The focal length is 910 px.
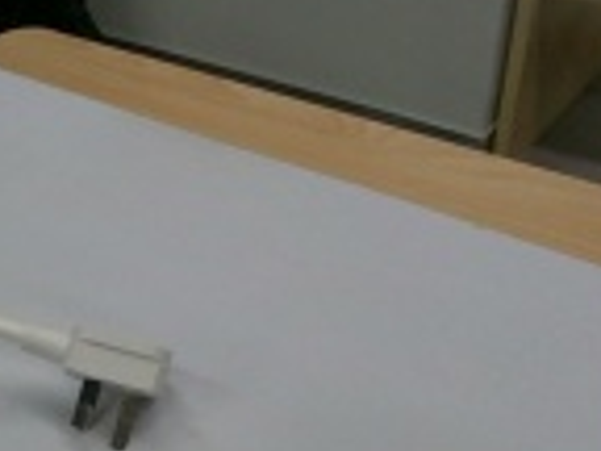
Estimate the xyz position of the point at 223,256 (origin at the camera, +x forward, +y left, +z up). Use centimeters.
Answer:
(39.9, 3.4, -1.4)

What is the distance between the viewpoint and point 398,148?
1.706ft

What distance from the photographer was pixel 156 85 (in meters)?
0.583

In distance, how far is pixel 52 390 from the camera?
1.073 ft

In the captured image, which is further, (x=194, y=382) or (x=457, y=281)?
(x=457, y=281)

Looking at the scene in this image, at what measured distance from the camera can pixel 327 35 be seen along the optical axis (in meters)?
1.591

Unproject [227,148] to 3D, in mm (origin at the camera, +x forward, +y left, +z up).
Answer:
(477, 39, 40)

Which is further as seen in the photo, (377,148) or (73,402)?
(377,148)

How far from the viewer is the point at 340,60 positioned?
160.3 centimetres

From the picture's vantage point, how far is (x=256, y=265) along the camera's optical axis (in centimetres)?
39.6

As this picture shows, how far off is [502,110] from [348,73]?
0.858ft

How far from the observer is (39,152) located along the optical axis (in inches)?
18.65

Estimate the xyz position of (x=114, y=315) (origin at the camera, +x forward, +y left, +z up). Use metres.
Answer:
(0.365, 0.076, -0.037)

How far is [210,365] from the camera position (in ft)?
1.121

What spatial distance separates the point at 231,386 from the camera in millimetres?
334

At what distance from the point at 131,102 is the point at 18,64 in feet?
0.344

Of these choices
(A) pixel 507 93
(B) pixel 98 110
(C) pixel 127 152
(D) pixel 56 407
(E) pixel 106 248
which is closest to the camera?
(D) pixel 56 407

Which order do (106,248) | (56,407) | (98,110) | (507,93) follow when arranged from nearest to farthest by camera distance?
(56,407) < (106,248) < (98,110) < (507,93)

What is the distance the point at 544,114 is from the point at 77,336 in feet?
4.854

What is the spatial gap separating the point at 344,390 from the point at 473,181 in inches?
7.43

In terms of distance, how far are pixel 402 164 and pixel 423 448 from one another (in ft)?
0.716

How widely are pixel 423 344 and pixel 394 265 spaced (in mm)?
51
